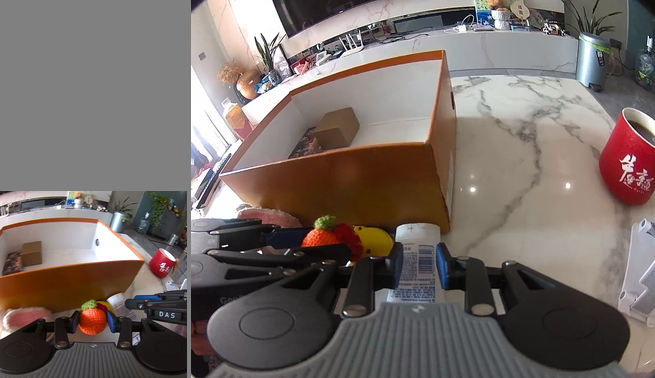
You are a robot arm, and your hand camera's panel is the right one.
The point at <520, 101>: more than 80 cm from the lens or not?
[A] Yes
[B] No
B
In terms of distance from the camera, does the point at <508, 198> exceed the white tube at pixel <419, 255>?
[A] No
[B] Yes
B
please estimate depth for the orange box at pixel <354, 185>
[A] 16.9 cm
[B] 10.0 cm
A
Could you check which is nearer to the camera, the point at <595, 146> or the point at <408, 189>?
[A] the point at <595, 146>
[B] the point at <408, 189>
B
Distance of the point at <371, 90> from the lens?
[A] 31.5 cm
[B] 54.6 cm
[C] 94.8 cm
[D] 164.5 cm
A
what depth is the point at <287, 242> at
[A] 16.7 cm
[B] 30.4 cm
A
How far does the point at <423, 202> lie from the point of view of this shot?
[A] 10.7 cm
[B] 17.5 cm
B
